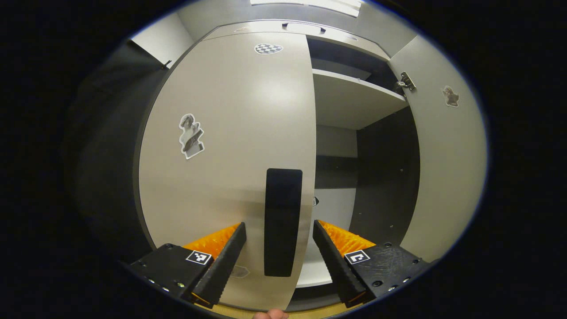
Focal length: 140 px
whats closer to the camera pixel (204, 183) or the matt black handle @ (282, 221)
the matt black handle @ (282, 221)

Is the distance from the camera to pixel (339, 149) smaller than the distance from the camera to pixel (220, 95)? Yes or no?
no

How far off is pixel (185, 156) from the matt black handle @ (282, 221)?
12.9 cm

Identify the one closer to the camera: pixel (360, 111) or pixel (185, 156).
pixel (185, 156)

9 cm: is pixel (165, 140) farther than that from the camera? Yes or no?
yes

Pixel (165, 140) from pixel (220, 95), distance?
9.7 cm

